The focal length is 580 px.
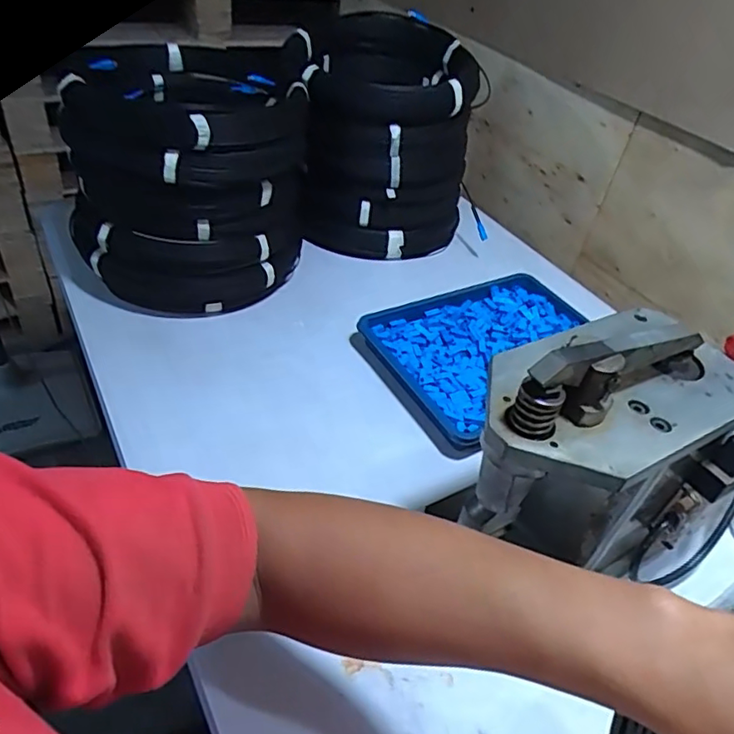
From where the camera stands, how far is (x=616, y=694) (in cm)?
25.1

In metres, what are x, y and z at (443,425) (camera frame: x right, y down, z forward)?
(0.087, 0.067, 0.660)

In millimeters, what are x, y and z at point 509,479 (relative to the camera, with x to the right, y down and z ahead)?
(102, 80, 413)

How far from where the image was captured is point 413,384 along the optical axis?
28.09 inches

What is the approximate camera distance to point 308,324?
2.604 feet

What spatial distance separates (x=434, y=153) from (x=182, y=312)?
42.2 cm

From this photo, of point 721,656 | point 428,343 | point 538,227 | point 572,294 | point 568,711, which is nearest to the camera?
point 721,656

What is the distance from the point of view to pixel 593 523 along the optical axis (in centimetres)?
48.7

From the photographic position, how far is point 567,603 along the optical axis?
273 millimetres

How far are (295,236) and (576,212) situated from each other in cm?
52.0

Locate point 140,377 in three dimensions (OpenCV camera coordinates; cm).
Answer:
(-27.2, 1.2, 69.7)

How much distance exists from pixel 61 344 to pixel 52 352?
7.6 cm

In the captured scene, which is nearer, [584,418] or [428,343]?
[584,418]

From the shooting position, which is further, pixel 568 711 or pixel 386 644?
pixel 568 711

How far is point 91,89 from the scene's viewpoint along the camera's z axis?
0.608 meters

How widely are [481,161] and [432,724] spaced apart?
102.9cm

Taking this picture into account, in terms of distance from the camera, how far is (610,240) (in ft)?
3.304

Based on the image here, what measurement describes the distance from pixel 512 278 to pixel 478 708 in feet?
1.966

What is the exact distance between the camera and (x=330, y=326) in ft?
2.608

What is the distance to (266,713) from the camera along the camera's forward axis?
44.1cm

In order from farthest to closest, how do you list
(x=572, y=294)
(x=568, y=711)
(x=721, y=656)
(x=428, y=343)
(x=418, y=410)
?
(x=572, y=294) → (x=428, y=343) → (x=418, y=410) → (x=568, y=711) → (x=721, y=656)

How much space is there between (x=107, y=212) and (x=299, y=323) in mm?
267

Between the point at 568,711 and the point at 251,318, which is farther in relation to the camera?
the point at 251,318
